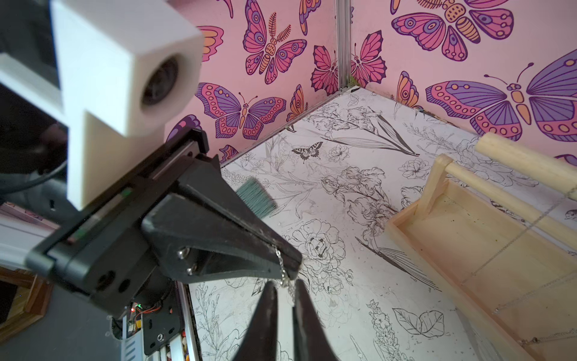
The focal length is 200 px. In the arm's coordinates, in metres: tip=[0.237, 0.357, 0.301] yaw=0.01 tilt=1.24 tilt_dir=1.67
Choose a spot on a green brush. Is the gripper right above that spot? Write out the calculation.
Green brush: at (251, 192)
Spot straight below the gripper: (332, 357)
Gap right in the picture ≈ -0.155 m
Gap up in the picture ≈ 0.304 m
Picture right, in the arm's axes = (cos(yaw), sin(yaw)) = (cos(0.01), sin(0.01)) = (1.000, 0.010)
Picture up, in the arm's axes = (-sin(yaw), cos(yaw)) = (-0.010, 1.000)
Move = gap right × picture right + gap up × picture up = -0.155 × (1.000, 0.010) + 0.304 × (-0.010, 1.000) = (-0.158, 0.302) m
Goal = tip + move = (0.237, 0.357) + (-0.158, 0.302) = (0.079, 0.659) m
Distance to move = √((-0.158)² + 0.302²) = 0.341 m
Lined up (within 0.02 m)? 0.341 ≥ 0.02, so no
